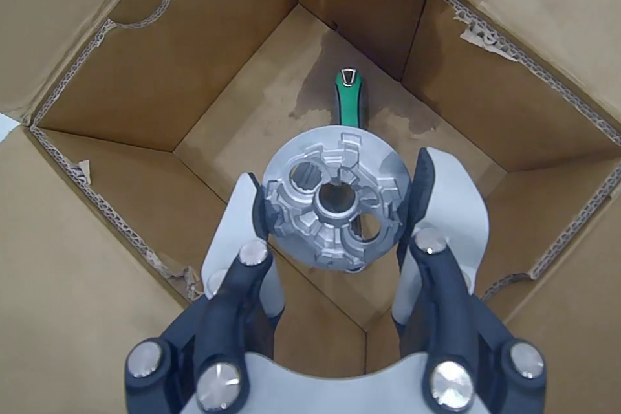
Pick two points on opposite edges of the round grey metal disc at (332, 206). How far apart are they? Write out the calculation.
Real span ≈ 5.6 cm
Endpoints: (324, 268), (344, 127)
Span in pixels = sqrt((344 - 324)^2 + (268 - 127)^2) = 142 px
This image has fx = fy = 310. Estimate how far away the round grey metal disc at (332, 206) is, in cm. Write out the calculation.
Depth = focal length * real span / span in pixels = 310 * 5.6 / 142 = 12.2 cm
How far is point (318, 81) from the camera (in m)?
0.332
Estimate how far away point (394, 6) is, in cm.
20.3
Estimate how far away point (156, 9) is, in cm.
20.9
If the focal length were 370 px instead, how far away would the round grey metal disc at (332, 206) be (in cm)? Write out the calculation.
Depth = focal length * real span / span in pixels = 370 * 5.6 / 142 = 14.6 cm
